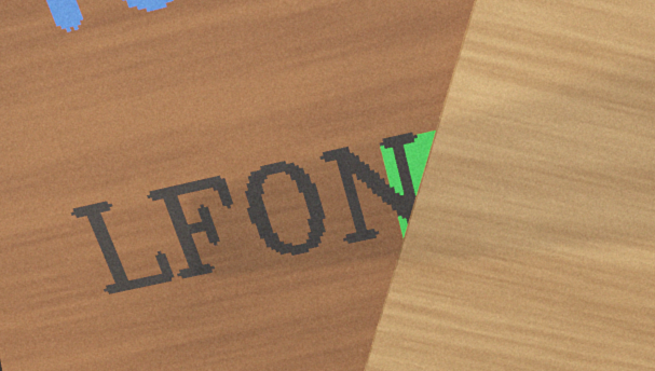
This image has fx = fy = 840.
Along the camera's viewing axis, the point at column 440, row 314 is 5.4 inches out.
As the crow flies, the point at column 232, row 21 to the point at column 513, row 111 is 1.7 inches.
The range from the camera to the point at column 513, row 111 is 4.8 inches.
Looking through the camera, the point at column 245, row 296 is about 5.4 inches away.
The camera is separated from the point at column 237, row 65 by 4.8 inches.
In this image, the depth of the point at column 146, row 120 is roughly 4.9 inches.
